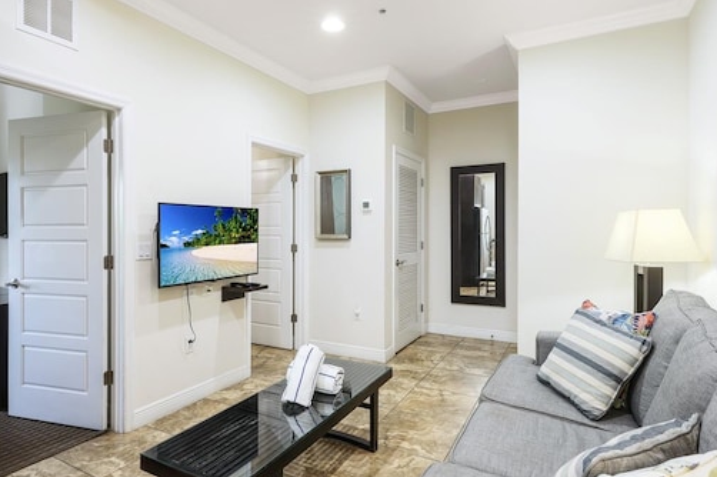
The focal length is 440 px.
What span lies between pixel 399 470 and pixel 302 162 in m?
3.10

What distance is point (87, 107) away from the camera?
2.99 meters

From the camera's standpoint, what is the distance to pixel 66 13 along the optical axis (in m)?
2.40

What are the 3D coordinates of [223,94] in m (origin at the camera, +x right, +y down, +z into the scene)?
(-1.09, -1.16, 3.48)

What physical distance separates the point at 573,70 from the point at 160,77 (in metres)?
3.04

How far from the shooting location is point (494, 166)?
16.6 ft

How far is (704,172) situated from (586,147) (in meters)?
0.79

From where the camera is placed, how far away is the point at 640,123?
3203mm

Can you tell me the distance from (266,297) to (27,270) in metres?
2.30

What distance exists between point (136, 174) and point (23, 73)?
80 cm

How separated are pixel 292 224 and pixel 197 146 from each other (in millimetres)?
1546

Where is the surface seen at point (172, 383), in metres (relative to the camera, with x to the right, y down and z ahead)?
(-1.32, 1.03, 3.06)

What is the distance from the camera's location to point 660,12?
10.2 feet

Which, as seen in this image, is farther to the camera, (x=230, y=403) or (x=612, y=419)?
(x=230, y=403)

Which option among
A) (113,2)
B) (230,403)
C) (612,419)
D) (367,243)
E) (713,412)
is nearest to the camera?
(713,412)

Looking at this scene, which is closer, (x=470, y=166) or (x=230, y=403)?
(x=230, y=403)

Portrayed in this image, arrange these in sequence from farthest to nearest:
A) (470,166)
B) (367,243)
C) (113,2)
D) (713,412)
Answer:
1. (470,166)
2. (367,243)
3. (113,2)
4. (713,412)

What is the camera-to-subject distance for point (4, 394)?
3081mm

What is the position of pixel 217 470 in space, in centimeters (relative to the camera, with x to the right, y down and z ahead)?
(-51, 84, 158)

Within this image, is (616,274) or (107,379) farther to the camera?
(616,274)

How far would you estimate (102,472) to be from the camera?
2.33 metres

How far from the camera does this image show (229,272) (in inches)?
134

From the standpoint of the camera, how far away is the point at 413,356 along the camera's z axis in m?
4.50
